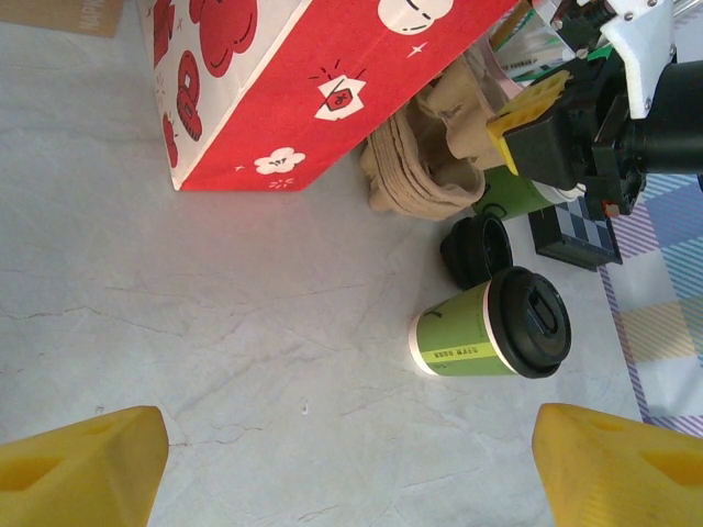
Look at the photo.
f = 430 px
[request] Give the position of the coffee in the camera frame (x right, y down, z forward), in cm.
[reply] (11.0, 4.5, 31.6)
